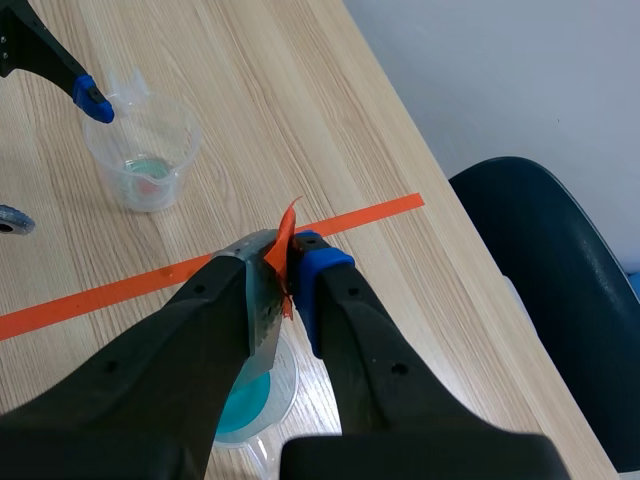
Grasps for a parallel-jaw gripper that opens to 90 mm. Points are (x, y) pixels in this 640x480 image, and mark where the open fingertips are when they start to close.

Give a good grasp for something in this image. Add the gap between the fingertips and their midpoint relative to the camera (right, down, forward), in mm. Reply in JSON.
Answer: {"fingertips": [[89, 177], [198, 180]], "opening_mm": 90, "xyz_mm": [-161, -53, 350]}

